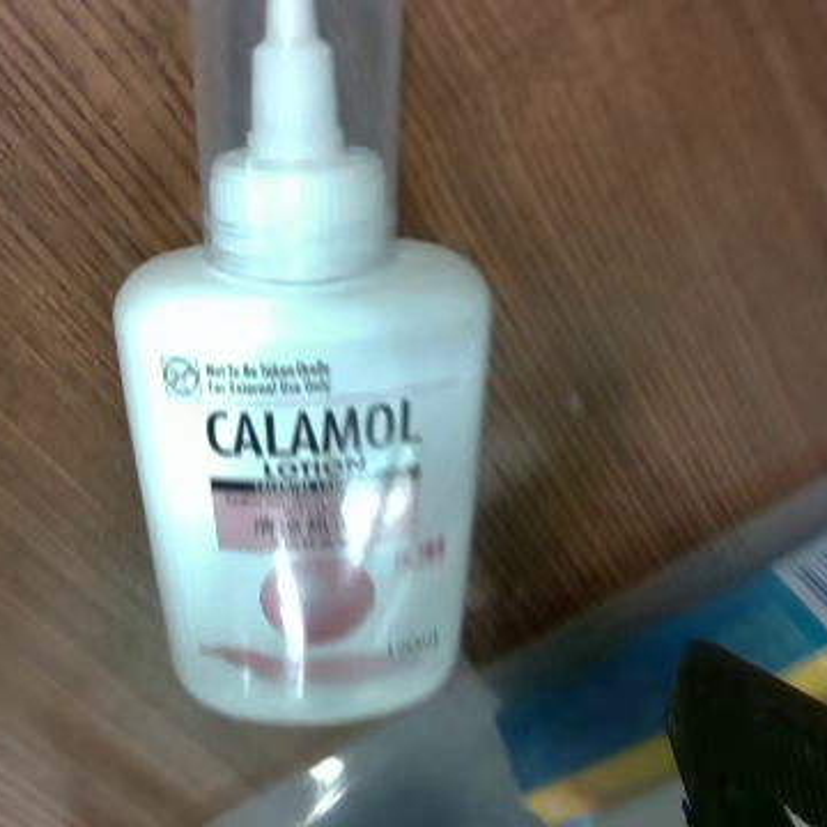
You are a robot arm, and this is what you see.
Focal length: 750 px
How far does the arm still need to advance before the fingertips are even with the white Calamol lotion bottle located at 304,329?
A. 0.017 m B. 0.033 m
B.
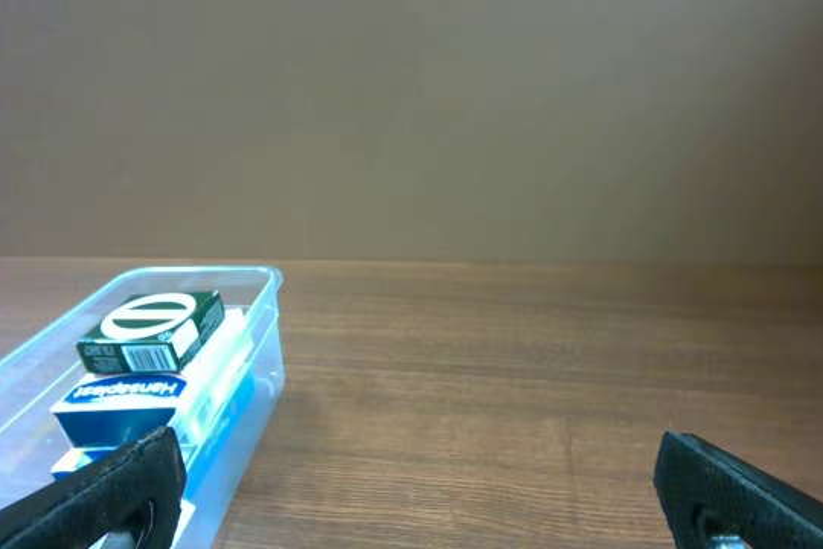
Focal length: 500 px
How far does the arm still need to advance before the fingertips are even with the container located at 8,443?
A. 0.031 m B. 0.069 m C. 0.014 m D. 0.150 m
D.
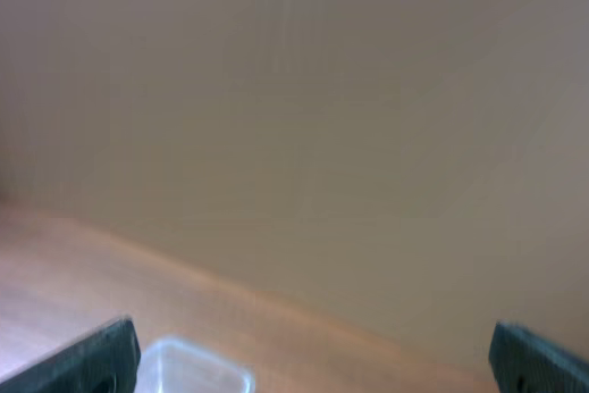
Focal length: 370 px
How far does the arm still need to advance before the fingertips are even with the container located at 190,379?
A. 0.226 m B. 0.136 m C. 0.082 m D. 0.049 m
A.
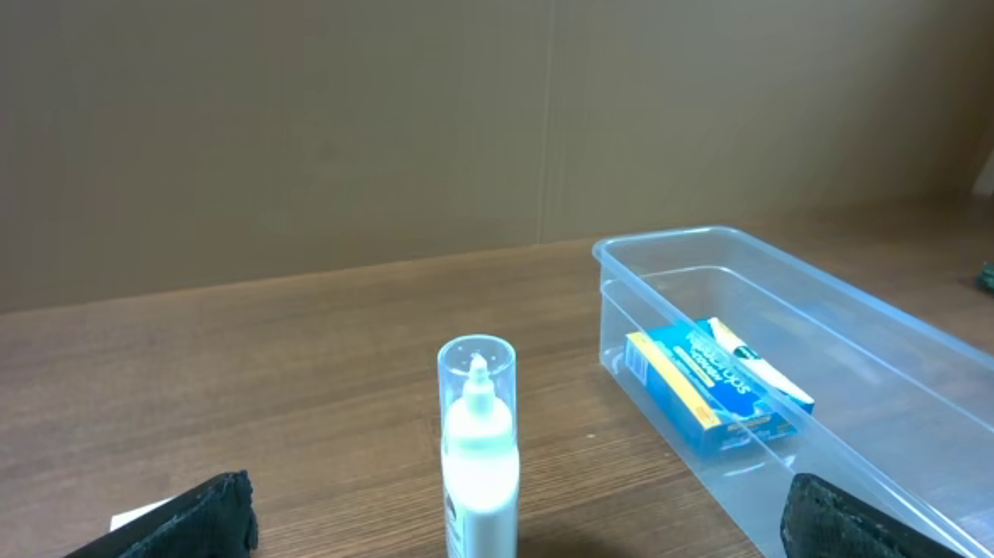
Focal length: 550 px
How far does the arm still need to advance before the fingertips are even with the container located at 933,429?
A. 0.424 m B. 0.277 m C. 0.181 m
C.
